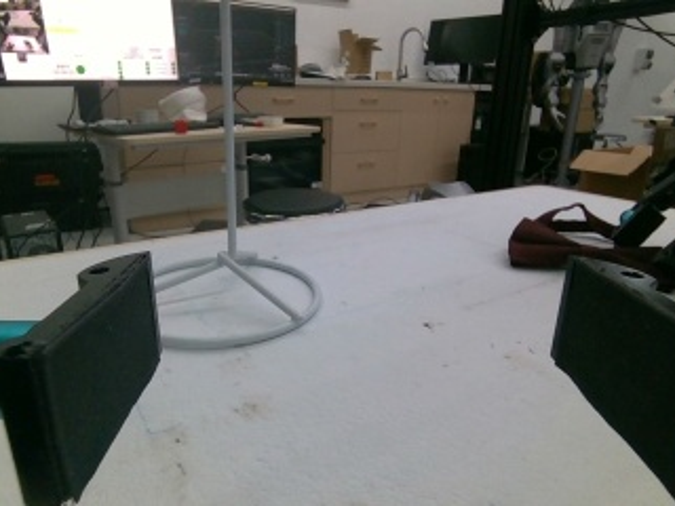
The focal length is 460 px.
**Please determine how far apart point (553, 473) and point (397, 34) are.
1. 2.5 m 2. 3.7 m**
2.

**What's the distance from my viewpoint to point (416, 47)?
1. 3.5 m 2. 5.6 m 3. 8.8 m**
1.

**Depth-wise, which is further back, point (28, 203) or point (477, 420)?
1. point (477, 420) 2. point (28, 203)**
2.

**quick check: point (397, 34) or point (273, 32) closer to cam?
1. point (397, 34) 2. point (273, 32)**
2.

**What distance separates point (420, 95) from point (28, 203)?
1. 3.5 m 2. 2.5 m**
2.

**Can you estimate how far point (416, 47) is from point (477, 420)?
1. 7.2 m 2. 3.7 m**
2.

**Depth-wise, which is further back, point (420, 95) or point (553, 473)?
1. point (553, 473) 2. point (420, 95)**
2.

